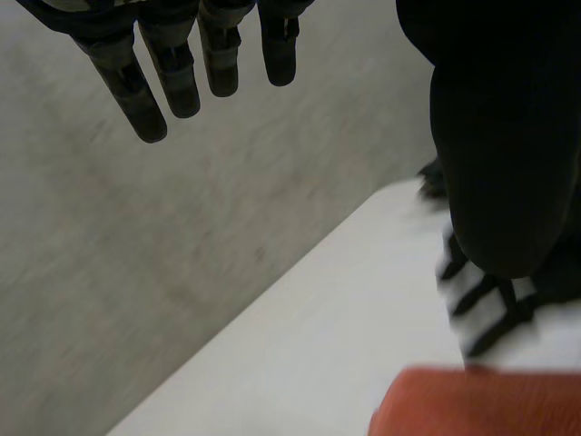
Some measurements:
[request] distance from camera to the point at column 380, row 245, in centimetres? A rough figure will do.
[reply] It's roughly 66 centimetres from the lens.
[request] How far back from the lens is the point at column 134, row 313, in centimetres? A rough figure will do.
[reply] Close to 60 centimetres.
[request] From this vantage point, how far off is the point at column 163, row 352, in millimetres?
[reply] 617 millimetres, roughly.
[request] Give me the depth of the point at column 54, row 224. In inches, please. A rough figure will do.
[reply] Somewhere near 21 inches.
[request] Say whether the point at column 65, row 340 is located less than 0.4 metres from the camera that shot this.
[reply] no
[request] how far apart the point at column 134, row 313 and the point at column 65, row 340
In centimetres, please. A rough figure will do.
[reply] ~10 centimetres
